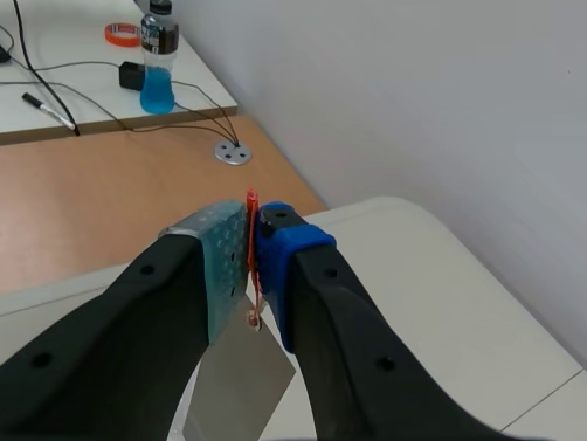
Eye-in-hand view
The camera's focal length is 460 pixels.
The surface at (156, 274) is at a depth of 3.4 in.
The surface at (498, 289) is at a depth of 19.8 in.
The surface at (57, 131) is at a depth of 33.3 in.
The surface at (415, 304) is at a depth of 18.2 in.
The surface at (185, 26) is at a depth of 47.0 in.
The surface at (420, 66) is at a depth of 24.2 in.
